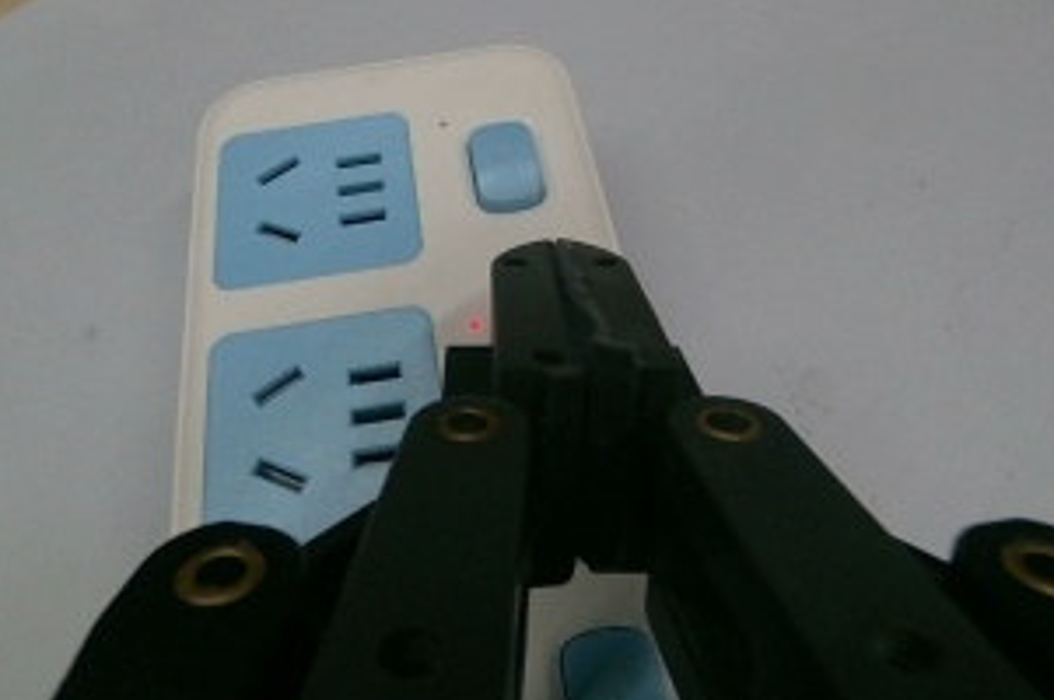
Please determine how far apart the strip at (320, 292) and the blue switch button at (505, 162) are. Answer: 38mm
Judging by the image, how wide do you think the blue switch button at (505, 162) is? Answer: 11mm
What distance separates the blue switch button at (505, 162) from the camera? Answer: 130mm
